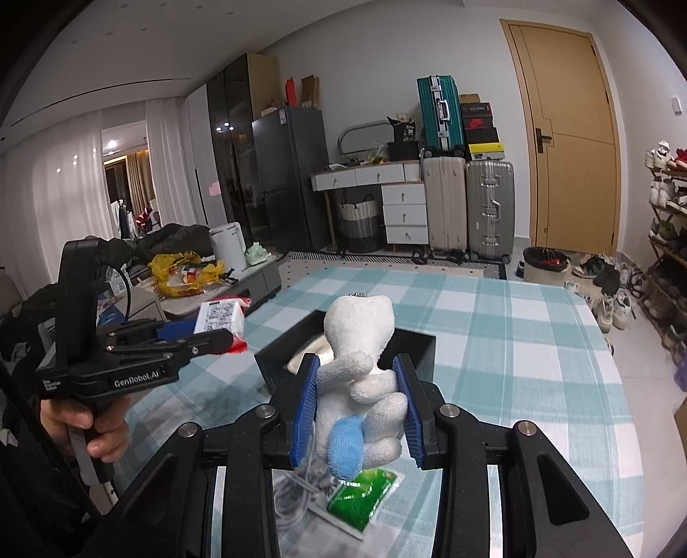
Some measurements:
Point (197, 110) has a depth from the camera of 2.3 m.
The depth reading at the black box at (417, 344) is 0.3 m.
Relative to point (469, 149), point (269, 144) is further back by 0.5 m.
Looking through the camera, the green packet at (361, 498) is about 0.2 m away.
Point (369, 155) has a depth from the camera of 1.9 m.
